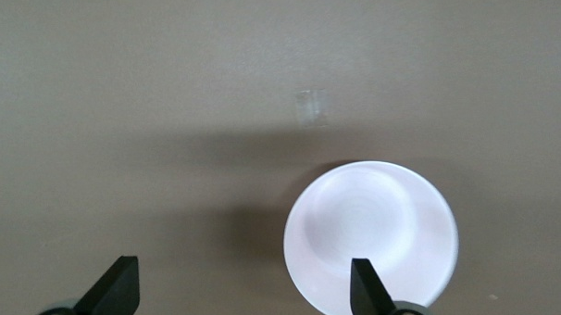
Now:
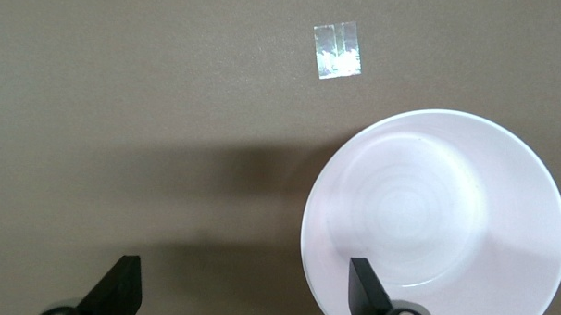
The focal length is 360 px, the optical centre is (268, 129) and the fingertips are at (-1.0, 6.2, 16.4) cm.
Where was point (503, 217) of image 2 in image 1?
[426, 230]
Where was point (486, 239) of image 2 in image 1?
[414, 242]
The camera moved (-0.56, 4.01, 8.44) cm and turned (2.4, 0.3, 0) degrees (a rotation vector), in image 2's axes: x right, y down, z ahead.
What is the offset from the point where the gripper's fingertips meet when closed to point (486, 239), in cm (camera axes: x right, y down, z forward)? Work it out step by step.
In image 1: (414, 242)
Lens distortion: small
With the camera's turn undone = (414, 242) rotated by (-2.4, -0.3, 0) degrees = (414, 259)
Disparity in x = 414 − 486 = -72 px
Pixels from centre = 414 − 268 = 146 px
Depth = (focal length × move right − pixels from centre × move ahead) / disparity = (360 × (-0.56) − 146 × 8.44) / (-72) = (-201.6 − 1232.24) / (-72) = -1433.84 / (-72) = 19.9 cm
Right of the camera ≈ 12.2 cm
Down from the camera ≈ 6.2 cm
From the fingertips = (right, down, depth) − fingertips = (12.2, 6.2, 19.9) − (-1.0, 6.2, 16.4) = (13.2, 0.0, 3.5) cm
Would the fingertips close on that exact spot? no
